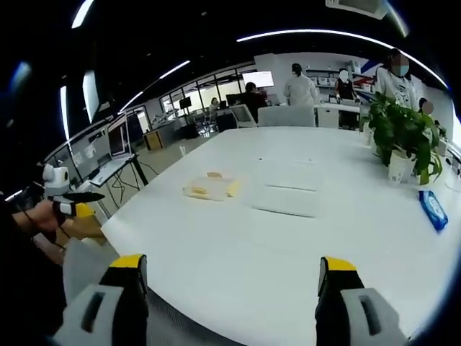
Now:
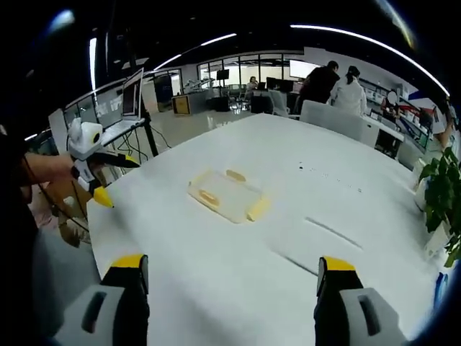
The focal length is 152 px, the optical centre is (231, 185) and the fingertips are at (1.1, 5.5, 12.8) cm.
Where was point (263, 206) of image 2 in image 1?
[237, 186]
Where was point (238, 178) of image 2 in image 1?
[216, 176]
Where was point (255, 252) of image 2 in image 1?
[237, 211]
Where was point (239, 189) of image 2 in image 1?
[218, 182]
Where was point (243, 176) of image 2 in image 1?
[219, 174]
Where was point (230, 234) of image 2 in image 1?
[218, 207]
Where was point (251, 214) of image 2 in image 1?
[230, 192]
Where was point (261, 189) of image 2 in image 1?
[233, 178]
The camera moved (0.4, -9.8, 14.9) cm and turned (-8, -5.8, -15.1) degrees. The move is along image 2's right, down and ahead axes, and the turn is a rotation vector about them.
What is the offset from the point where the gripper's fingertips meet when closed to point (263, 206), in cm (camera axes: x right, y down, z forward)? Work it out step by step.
In image 1: (237, 186)
Lens distortion: small
Without the rotation = (237, 186) rotated by (8, 5.8, 15.1) degrees = (255, 168)
Disparity in y = 168 - 206 = -38 px
Pixels from centre = 168 - 185 = -17 px
Depth = (focal length × move down - pixels from centre × move ahead) / disparity = (152 × (-9.8) - (-17) × 14.9) / (-38) = (-1489.6 - (-253.3)) / (-38) = -1236.3 / (-38) = 32.5 cm
Right of the camera = (x - centre x) × depth / focal length = (263 - 231) × 32.5 / 152 = 6.8 cm
Down from the camera = (y - centre y) × depth / focal length = (206 - 185) × 32.5 / 152 = 4.5 cm
Offset = (right, down, depth) - fingertips = (6.8, 4.5, 32.5) - (1.1, 5.5, 12.8) = (5.7, -1.0, 19.7) cm
Would closing now pinch that exact spot? no
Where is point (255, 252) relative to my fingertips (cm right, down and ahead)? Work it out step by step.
In image 1: (237, 211)
Lens distortion: too large to triangulate
Depth ≈ 24.4 cm
Right of the camera ≈ 4.1 cm
Down from the camera ≈ 11.7 cm
Offset = (right, down, depth) - fingertips = (4.1, 11.7, 24.4) - (1.1, 5.5, 12.8) = (3.0, 6.2, 11.6) cm
Would closing now pinch that exact spot? no
